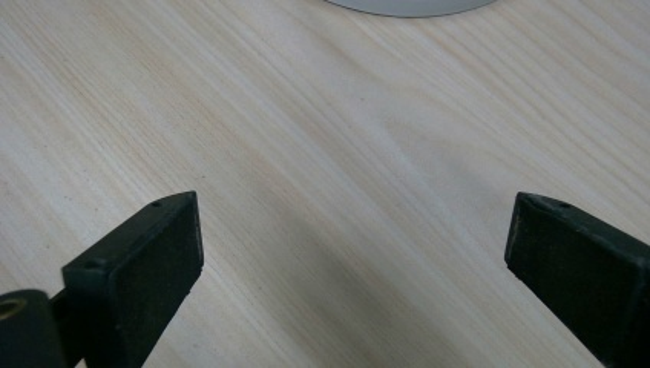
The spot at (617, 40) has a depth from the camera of 7 inches.
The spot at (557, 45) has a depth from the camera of 7 inches.
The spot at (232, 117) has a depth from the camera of 6 inches.
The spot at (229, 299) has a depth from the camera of 5 inches.
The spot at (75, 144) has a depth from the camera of 6 inches.
